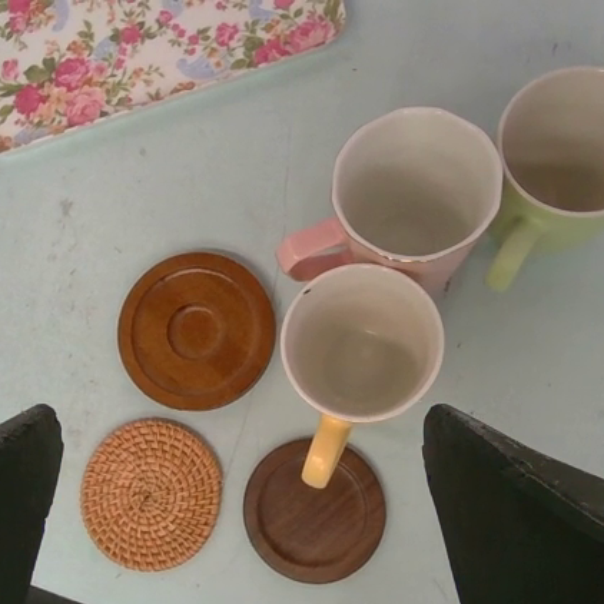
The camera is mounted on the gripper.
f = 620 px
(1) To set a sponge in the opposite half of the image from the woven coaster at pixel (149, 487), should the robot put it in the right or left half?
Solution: right
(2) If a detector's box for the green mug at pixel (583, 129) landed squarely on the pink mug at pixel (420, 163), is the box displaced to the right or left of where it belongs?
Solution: left
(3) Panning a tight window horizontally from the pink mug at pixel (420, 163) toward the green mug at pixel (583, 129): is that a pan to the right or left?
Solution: right
